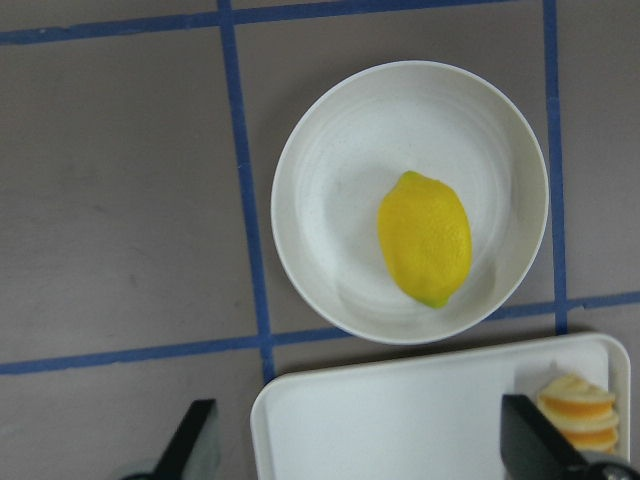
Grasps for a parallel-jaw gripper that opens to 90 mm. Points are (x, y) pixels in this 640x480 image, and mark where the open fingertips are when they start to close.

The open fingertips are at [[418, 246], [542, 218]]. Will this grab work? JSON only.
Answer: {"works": false, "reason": "finger_hits_object"}

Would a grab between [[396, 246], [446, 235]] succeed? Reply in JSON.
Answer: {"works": false, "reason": "too_narrow"}

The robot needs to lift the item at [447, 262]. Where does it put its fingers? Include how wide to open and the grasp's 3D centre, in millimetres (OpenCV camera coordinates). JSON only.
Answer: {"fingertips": [[368, 250], [474, 230]], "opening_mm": 75, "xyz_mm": [69, 0, 323]}

